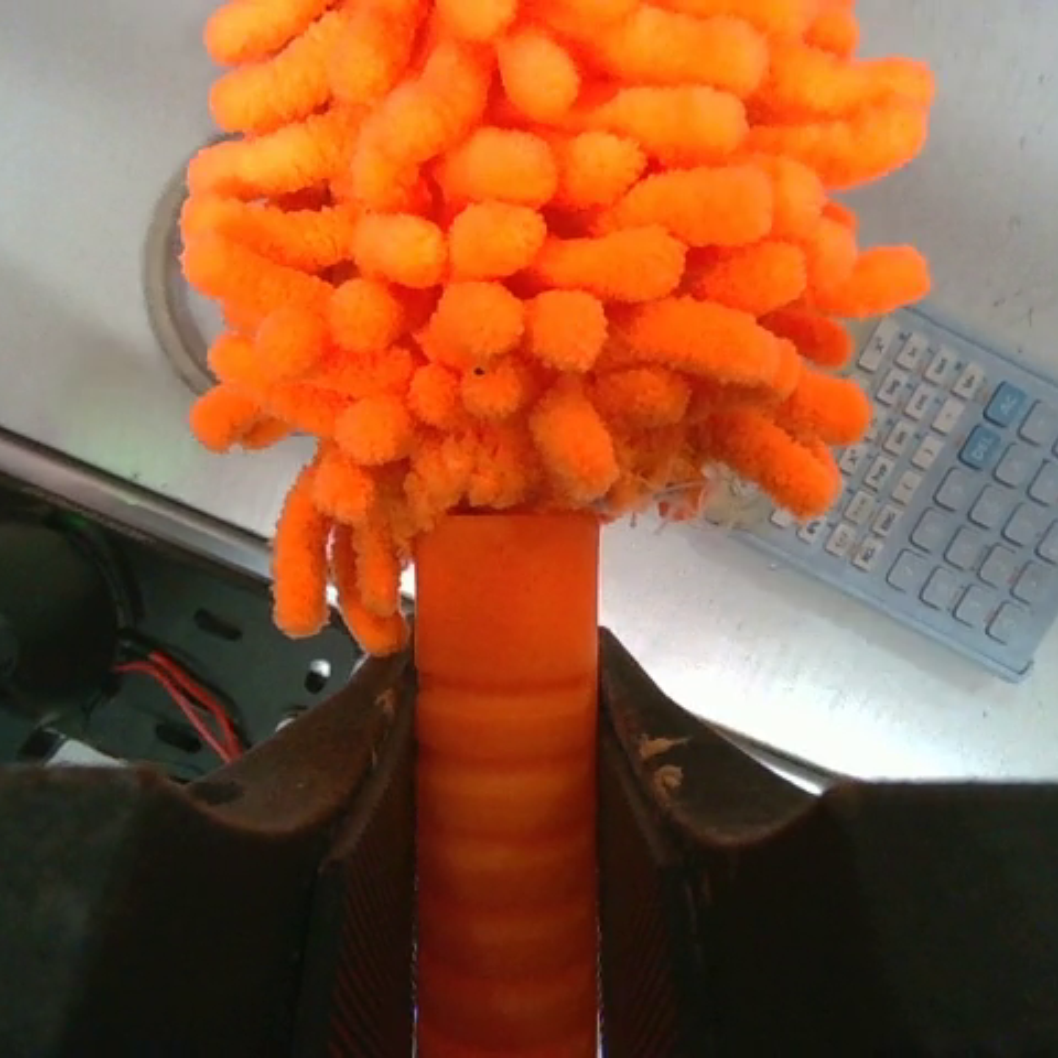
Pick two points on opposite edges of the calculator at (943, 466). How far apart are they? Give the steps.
Physical size ≈ 7.7 cm
Edge pixels: (872, 602), (1004, 353)
Size in pixels = √((1004 − 872)² + (602 − 353)²) = 282 px
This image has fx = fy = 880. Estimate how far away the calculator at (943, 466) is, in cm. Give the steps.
Depth = focal length × physical size ÷ size in pixels = 880 × 7.7 ÷ 282 = 24.0 cm
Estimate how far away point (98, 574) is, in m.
0.26
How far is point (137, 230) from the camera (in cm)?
26.8
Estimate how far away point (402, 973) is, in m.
0.11
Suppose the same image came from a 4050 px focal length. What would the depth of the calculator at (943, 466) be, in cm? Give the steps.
Depth = focal length × physical size ÷ size in pixels = 4050 × 7.7 ÷ 282 = 110.6 cm
